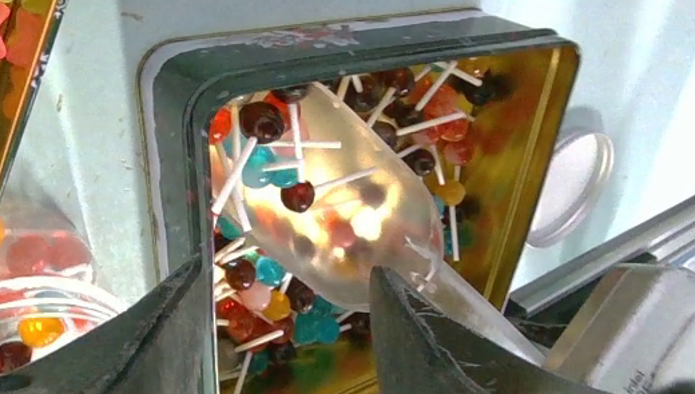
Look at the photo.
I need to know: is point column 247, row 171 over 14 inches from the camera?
nope

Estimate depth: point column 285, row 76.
I'd say 6.7 inches.

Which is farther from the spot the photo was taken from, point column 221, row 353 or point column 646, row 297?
My answer is point column 221, row 353.

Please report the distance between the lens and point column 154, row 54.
Roughly 7.6 inches.

